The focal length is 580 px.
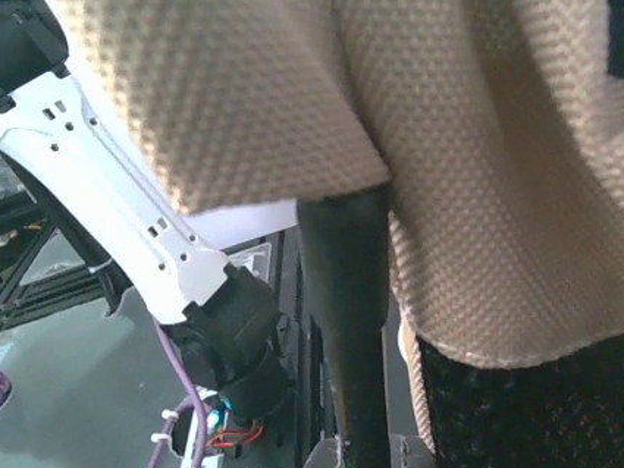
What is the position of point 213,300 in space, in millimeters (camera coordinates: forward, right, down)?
(462, -78, 53)

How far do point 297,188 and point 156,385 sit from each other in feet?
2.097

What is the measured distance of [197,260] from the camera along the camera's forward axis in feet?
1.498

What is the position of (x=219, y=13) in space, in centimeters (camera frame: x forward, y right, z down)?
(4.5, -0.7, -1.7)

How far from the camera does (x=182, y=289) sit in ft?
1.458

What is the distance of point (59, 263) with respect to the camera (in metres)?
1.025

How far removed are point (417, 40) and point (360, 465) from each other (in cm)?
5.1

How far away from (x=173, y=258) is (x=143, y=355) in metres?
0.303

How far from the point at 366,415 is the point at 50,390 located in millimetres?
745

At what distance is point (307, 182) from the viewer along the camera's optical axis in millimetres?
54

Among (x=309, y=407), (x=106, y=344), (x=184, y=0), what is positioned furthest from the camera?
(x=106, y=344)

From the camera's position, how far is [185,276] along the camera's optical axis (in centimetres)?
44.8

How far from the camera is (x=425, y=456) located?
79 mm

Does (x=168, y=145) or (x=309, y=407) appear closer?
(x=168, y=145)

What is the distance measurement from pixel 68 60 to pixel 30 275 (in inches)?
28.27

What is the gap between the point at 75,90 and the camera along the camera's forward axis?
419mm

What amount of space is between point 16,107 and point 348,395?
394 mm

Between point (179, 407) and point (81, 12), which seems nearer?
point (81, 12)

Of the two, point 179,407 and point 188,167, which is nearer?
point 188,167

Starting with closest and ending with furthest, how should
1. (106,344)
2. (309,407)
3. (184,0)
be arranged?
1. (184,0)
2. (309,407)
3. (106,344)

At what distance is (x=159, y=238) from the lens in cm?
43.9

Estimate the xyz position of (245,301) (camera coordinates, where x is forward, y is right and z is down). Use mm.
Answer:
(479, -54, 56)

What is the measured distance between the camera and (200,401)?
0.510 m
